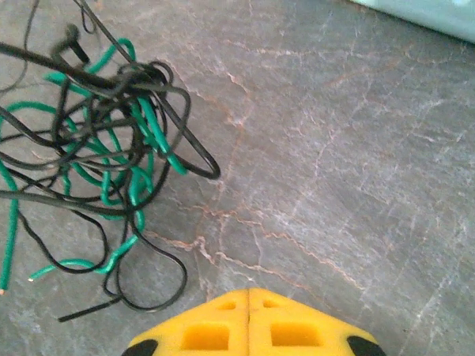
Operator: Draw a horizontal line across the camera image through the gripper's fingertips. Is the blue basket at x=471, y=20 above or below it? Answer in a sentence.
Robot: In the camera image, the blue basket at x=471, y=20 is above the gripper's fingertips.
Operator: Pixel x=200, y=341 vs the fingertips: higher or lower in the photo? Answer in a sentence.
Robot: Pixel x=200, y=341 is lower in the photo.
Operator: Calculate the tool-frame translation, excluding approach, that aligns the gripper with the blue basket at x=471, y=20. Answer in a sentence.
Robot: Pointing the fingers straight at the blue basket calls for a shift of 3.7 inches to the right and 3.1 inches up.
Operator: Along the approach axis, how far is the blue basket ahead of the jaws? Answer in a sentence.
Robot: Depth-wise, along the approach, the blue basket lies in front of the fingers by 3.1 inches.
